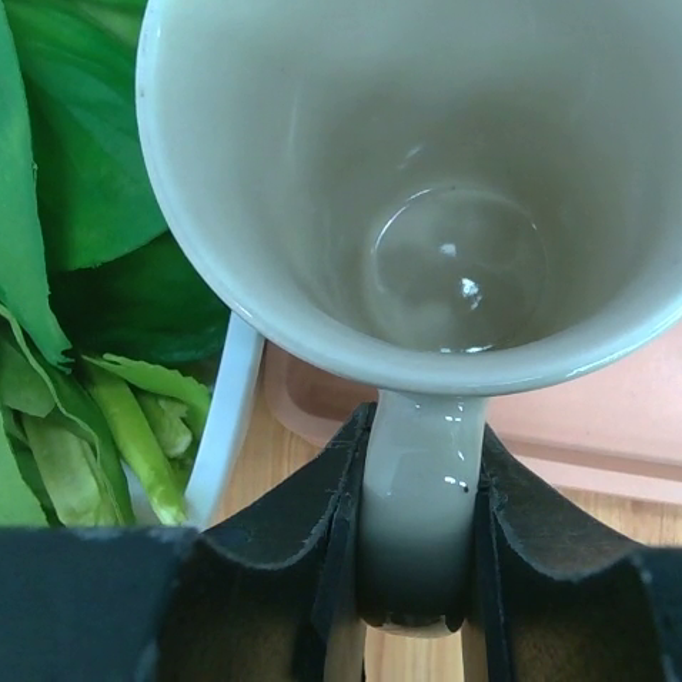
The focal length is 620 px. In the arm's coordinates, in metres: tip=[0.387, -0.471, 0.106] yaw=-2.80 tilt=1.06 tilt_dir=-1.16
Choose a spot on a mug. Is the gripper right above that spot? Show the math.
Mug: pixel (467, 174)
Where the gripper would land: (416, 417)
Error right in the picture ≈ 0.012 m
Error up in the picture ≈ 0.074 m
Picture right, in the arm's axes = (cos(yaw), sin(yaw)) = (cos(-2.80), sin(-2.80)) = (-0.942, -0.335)
Picture up, in the arm's axes = (-sin(yaw), cos(yaw)) = (0.335, -0.942)
Move = error right · picture right + error up · picture up = 0.012 · (-0.942, -0.335) + 0.074 · (0.335, -0.942) = (0.013, -0.074) m
New position = tip + move = (0.387, -0.471) + (0.013, -0.074) = (0.400, -0.545) m
Length of the move = √(0.013² + (-0.074)²) = 0.075 m
Lined up (within 0.02 m)? 0.075 ≥ 0.02, so no
